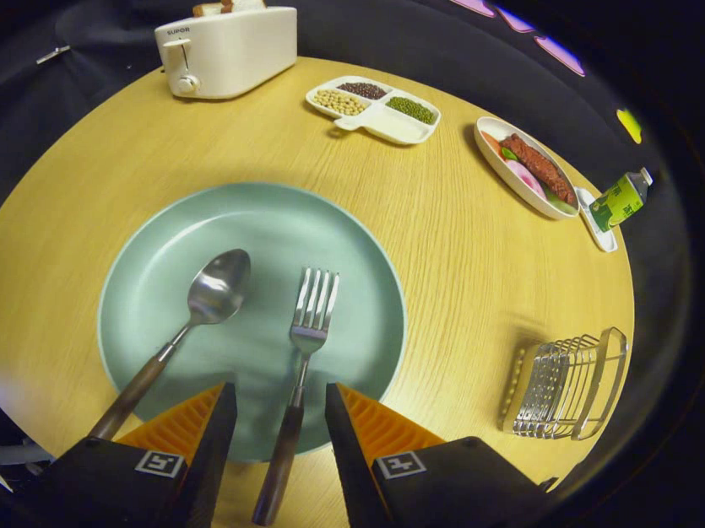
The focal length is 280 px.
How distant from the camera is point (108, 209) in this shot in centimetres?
18.1

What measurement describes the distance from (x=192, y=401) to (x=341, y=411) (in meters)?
0.072

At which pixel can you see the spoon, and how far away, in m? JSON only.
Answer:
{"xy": [192, 322], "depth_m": 0.153}

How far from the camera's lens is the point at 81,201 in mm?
177

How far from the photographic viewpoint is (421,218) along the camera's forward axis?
0.247 meters

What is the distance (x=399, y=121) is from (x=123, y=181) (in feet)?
1.064

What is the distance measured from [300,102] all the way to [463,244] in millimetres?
286

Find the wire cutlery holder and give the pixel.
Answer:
[563, 385]

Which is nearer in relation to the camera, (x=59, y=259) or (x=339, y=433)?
(x=339, y=433)

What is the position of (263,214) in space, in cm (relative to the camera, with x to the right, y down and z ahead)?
(-6.5, -4.4, 19.8)

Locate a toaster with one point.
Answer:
(226, 52)

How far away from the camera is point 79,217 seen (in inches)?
6.66

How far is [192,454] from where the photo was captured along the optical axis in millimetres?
61

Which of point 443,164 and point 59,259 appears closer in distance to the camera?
point 59,259

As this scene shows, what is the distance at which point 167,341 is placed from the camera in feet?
0.476

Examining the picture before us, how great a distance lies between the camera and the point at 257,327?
0.548 feet

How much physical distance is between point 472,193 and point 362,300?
20.4 centimetres

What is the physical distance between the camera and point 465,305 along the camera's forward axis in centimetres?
21.6

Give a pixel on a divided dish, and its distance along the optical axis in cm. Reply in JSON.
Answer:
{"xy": [373, 107], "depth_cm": 30.0}

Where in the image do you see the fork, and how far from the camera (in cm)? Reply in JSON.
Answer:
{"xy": [308, 337], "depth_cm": 16.9}

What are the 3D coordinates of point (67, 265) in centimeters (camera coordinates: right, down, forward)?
(-24.8, -0.5, 14.7)

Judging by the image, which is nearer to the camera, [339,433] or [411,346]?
[339,433]

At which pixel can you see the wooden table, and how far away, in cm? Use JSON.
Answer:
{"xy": [459, 246], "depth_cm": 24.3}
